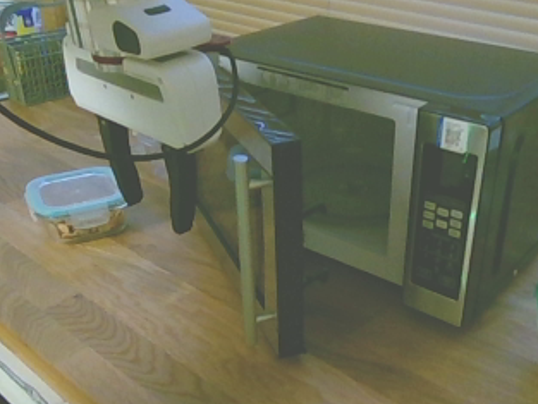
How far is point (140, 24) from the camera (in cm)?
52.3
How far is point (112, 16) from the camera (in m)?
0.530
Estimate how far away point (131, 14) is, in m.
0.532
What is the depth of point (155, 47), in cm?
51.7
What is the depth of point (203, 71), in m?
0.547
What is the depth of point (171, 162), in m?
0.602
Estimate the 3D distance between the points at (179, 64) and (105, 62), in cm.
8.0
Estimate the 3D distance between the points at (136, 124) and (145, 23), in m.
0.105
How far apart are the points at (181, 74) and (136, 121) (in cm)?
8.7
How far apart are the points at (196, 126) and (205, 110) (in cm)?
1.5
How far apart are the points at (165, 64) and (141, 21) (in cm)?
3.7
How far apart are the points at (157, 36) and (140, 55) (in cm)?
2.2
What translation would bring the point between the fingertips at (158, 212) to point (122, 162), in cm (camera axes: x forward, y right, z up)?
-0.2, -3.5, 4.9
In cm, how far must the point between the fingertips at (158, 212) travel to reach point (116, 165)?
6.3
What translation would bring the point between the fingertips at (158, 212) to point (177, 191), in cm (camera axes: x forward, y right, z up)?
-6.2, 3.1, 1.6
